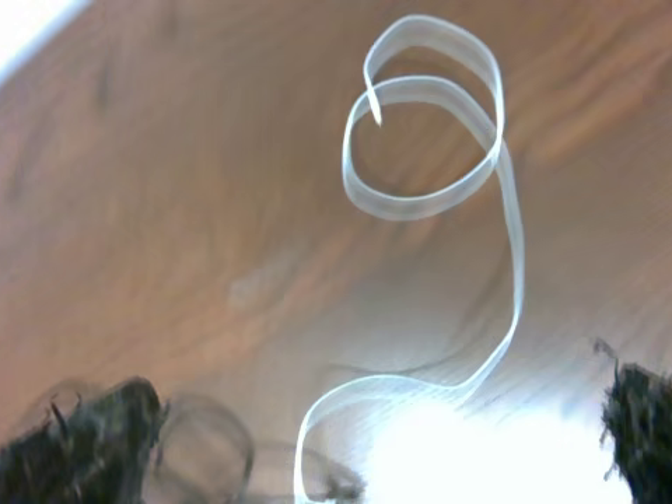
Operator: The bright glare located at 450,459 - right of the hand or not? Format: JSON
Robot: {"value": true}
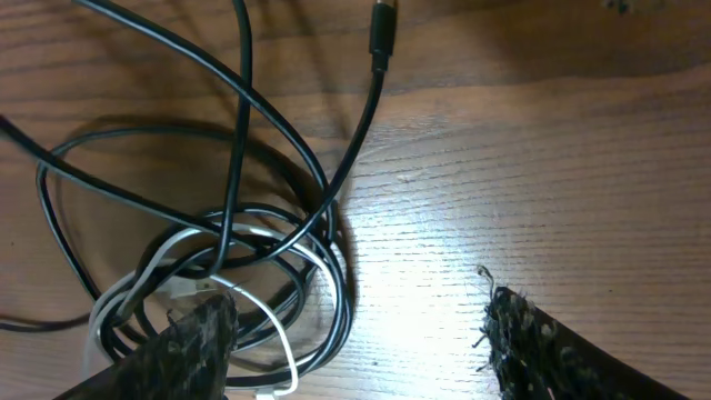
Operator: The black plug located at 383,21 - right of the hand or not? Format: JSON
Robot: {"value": true}
